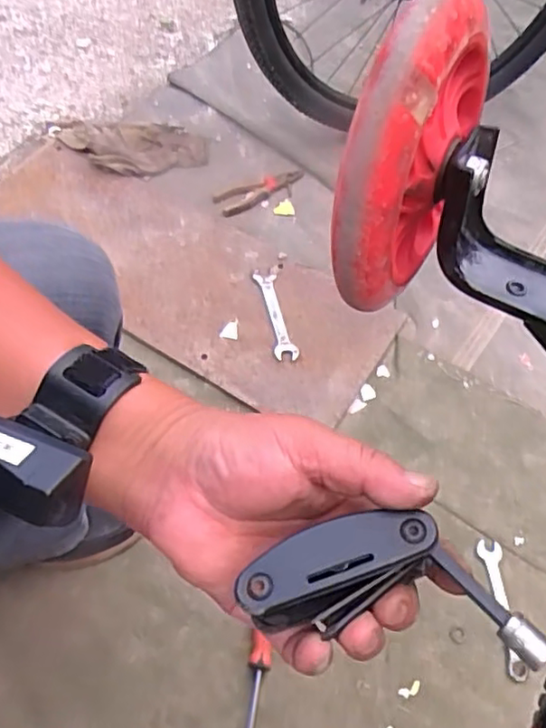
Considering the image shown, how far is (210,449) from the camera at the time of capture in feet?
0.93

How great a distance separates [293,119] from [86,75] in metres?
0.48

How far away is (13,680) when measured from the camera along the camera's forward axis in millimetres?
700

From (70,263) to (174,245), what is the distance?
53.7 centimetres

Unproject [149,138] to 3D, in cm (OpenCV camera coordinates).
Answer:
(-23.6, -43.3, 117.1)

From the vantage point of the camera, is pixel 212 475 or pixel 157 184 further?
pixel 157 184

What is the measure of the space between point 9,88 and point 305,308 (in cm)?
83.2

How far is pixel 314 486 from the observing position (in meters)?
0.28

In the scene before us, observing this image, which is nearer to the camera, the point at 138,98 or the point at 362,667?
the point at 362,667

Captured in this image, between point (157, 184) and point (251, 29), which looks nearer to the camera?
point (251, 29)

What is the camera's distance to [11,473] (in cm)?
25.7

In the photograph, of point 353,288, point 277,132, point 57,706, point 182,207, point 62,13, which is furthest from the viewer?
point 62,13

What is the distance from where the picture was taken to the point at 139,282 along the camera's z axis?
3.299 ft

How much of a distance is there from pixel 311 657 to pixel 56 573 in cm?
60.2

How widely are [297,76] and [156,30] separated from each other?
49.8 centimetres

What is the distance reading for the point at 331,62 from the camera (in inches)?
50.14

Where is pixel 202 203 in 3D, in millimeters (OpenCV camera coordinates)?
(-123, -283, 1077)

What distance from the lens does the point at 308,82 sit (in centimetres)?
107.9

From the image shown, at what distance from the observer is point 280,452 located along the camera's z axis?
0.888ft

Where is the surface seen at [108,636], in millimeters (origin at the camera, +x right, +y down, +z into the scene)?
(-189, 312, 728)

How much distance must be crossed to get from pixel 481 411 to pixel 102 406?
696 mm

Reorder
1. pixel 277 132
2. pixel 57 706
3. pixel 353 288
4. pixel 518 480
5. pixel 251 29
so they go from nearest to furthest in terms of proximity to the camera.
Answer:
pixel 353 288, pixel 57 706, pixel 518 480, pixel 251 29, pixel 277 132

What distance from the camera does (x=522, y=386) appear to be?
87.7 cm
